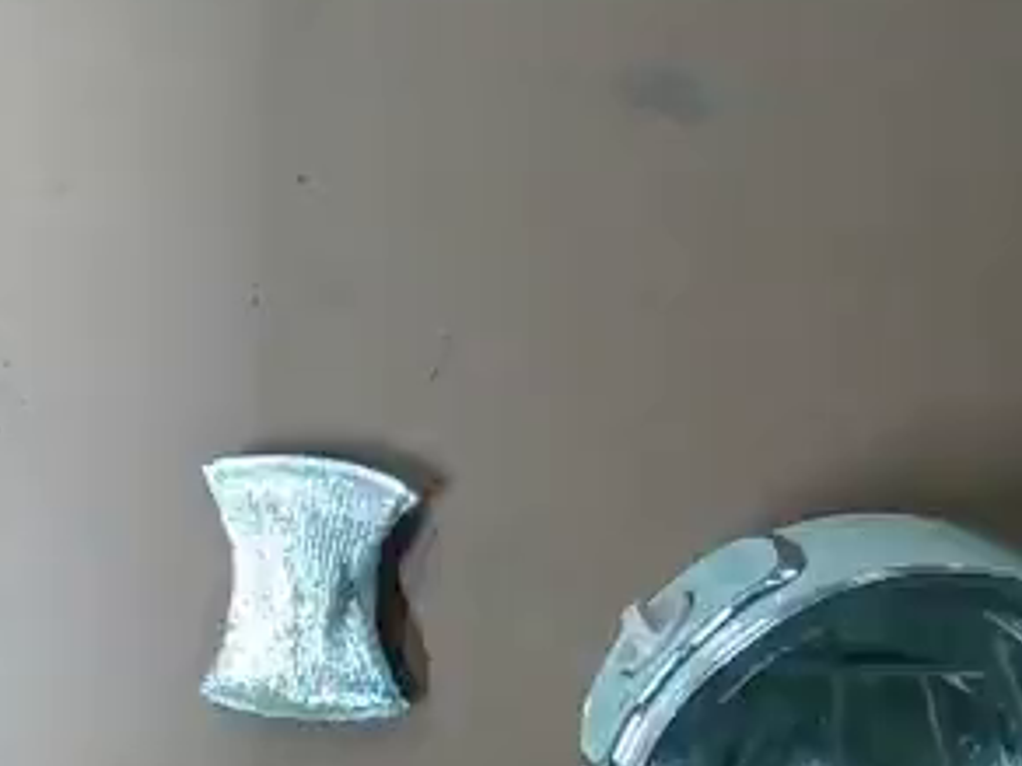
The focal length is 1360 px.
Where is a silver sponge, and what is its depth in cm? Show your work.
Position in the image: (309, 589)
Endpoints: (295, 720), (313, 458)
Size in the image = √((313 - 295)² + (720 - 458)²) = 263 px
Actual size ≈ 11.9 cm
Depth = focal length · actual size / size in the image = 1360 · 11.9 / 263 = 61.5 cm
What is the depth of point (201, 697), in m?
0.625
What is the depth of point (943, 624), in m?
0.551
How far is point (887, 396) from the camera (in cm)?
60.3
